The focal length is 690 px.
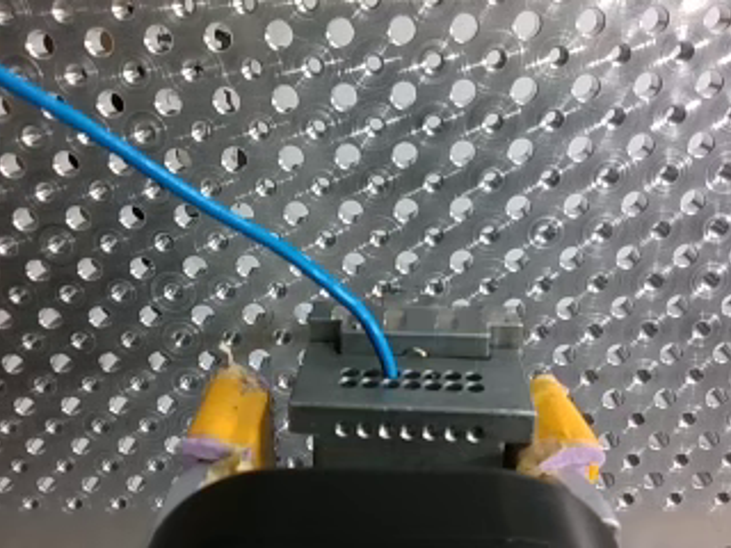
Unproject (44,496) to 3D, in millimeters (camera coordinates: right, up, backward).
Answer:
(-138, -96, -297)

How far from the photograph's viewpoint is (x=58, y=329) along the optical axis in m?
0.267

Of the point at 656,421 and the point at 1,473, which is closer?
the point at 656,421

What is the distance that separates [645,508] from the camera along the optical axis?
0.284 meters

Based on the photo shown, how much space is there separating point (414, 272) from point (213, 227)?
0.244 feet

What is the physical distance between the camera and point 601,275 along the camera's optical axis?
0.248m

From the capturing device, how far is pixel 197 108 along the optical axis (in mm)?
233

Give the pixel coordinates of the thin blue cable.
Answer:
(179, 186)

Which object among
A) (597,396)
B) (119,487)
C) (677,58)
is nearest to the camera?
(677,58)

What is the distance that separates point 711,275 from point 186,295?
19.2 cm

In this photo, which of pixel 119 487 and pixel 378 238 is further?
pixel 119 487

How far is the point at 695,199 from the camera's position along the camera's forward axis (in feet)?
0.773

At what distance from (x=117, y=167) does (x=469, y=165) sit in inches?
4.78

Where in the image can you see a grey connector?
(405, 396)

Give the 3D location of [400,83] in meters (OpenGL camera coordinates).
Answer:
(0.012, 0.062, -0.227)

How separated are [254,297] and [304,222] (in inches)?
1.40

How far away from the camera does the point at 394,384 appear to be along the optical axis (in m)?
0.135

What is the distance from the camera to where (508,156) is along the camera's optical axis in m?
0.233

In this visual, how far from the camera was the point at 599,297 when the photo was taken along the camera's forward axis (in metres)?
0.250
